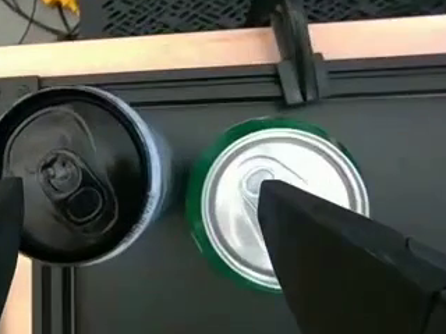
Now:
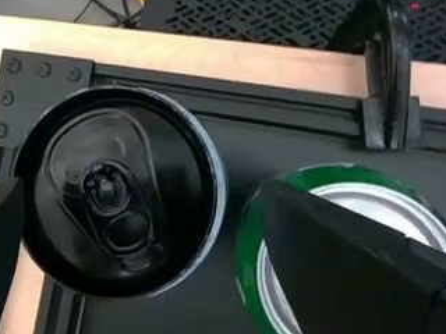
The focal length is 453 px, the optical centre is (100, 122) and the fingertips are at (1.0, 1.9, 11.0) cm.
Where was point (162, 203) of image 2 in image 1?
[109, 176]
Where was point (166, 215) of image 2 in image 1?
[113, 185]
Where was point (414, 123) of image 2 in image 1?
[322, 75]
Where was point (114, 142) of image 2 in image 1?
[61, 135]
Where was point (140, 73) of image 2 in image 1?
[82, 79]
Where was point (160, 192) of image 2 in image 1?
[106, 168]
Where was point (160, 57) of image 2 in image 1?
[98, 61]
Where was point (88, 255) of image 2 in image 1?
[55, 233]
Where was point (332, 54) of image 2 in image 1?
[245, 31]
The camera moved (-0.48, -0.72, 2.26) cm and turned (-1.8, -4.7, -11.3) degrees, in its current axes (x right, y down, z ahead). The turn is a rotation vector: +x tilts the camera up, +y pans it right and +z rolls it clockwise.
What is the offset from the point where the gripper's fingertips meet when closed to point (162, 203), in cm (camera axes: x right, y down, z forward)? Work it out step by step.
Same point in image 1: (109, 176)
Lens distortion: small
With the camera's turn undone = (109, 176) rotated by (1.8, 4.7, 11.3) degrees = (137, 166)
Parallax in y = 166 - 203 = -37 px
Pixels from centre = 166 - 122 = 44 px
Depth = (focal length * move down - pixels from centre * move ahead) / parallax = (453 * (-0.72) - 44 * 2.26) / (-37) = (-326.16 - 99.44) / (-37) = -425.6 / (-37) = 11.5 cm
Right of the camera = (x - centre x) * depth / focal length = (162 - 100) * 11.5 / 453 = 1.6 cm
Down from the camera = (y - centre y) * depth / focal length = (203 - 122) * 11.5 / 453 = 2.1 cm
Offset = (right, down, depth) - fingertips = (1.6, 2.1, 11.5) - (1.0, 1.9, 11.0) = (0.6, 0.2, 0.5) cm
Between the fingers? yes
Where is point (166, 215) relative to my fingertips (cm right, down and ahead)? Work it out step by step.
Same point in image 1: (113, 185)
Lens distortion: small
With the camera's turn undone = (113, 185) rotated by (1.8, 4.7, 11.3) degrees = (139, 176)
Parallax in y = 176 - 215 = -39 px
Pixels from centre = 176 - 122 = 54 px
Depth = (focal length * move down - pixels from centre * move ahead) / parallax = (453 * (-0.72) - 54 * 2.26) / (-39) = (-326.16 - 122.04) / (-39) = -448.2 / (-39) = 11.5 cm
Right of the camera = (x - centre x) * depth / focal length = (166 - 100) * 11.5 / 453 = 1.7 cm
Down from the camera = (y - centre y) * depth / focal length = (215 - 122) * 11.5 / 453 = 2.4 cm
Offset = (right, down, depth) - fingertips = (1.7, 2.4, 11.5) - (1.0, 1.9, 11.0) = (0.7, 0.5, 0.5) cm
Between the fingers? yes
